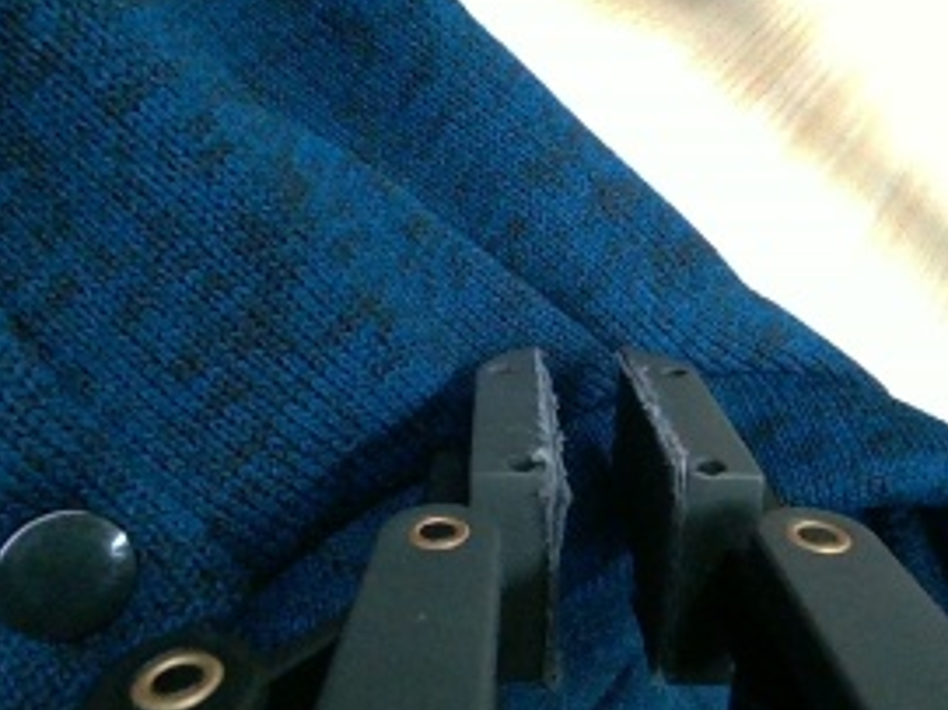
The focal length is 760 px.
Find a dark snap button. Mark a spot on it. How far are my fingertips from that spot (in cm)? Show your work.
Where the fingertips would meet: pixel (579, 418), depth: about 11.4 cm
Dark snap button: pixel (61, 571), depth: about 7.8 cm
Forward = object depth - fingertip depth = 7.8 - 11.4 = -3.6 cm
Right of the fingertips: about -5.6 cm
Down from the fingertips: about 1.4 cm
Total distance = sqrt(forward^2 + right^2 + down^2) = sqrt((-3.6)^2 + (-5.6)^2 + 1.4^2) = 6.8 cm
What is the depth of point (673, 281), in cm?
12.7
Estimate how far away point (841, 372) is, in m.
0.13
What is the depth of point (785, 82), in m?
0.18
